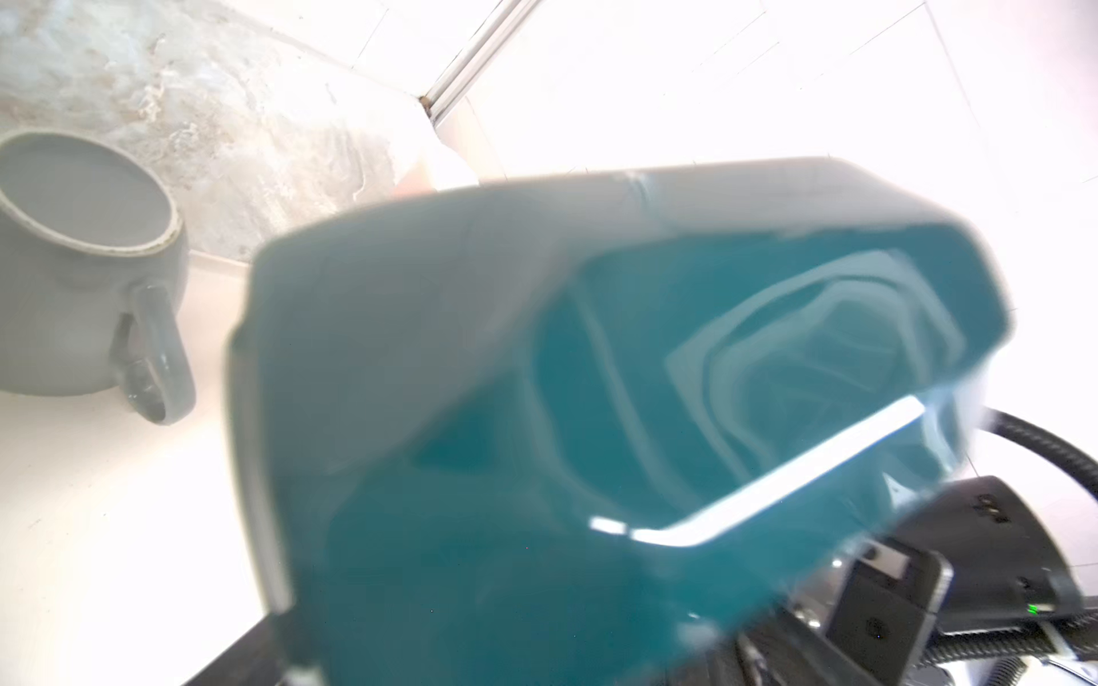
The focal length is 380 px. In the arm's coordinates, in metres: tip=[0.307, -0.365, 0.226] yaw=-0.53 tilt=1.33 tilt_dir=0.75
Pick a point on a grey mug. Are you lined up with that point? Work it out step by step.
Grey mug: at (89, 268)
Going straight down, the gripper lands at: (213, 664)
Error right in the picture ≈ -0.121 m
Error up in the picture ≈ 0.100 m
Picture right, in the arm's axes = (cos(yaw), sin(yaw)) = (cos(-0.53), sin(-0.53)) = (0.863, -0.506)
Picture up, in the arm's axes = (-sin(yaw), cos(yaw)) = (0.506, 0.863)
Move = error right × picture right + error up × picture up = -0.121 × (0.863, -0.506) + 0.100 × (0.506, 0.863) = (-0.054, 0.148) m
New position = tip + move = (0.307, -0.365) + (-0.054, 0.148) = (0.253, -0.217) m
Distance to move = √((-0.054)² + 0.148²) = 0.158 m
Lined up (within 0.02 m)? 0.158 ≥ 0.02, so no
